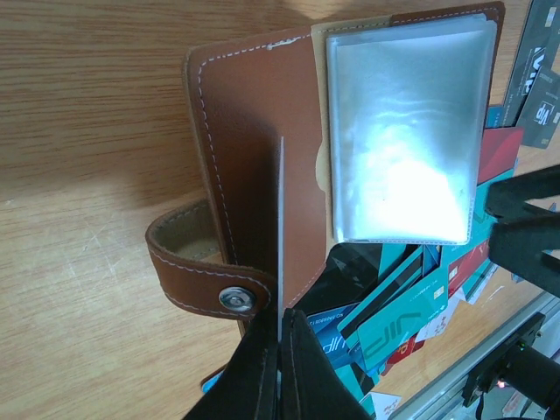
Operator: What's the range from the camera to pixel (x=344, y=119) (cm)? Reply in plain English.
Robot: Estimated at 14.3 centimetres.
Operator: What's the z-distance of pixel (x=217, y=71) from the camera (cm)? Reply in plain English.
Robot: Roughly 8.6 centimetres.
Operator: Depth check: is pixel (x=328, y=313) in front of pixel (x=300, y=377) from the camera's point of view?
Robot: no
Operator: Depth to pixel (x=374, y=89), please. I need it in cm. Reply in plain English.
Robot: It's about 13.6 centimetres away.
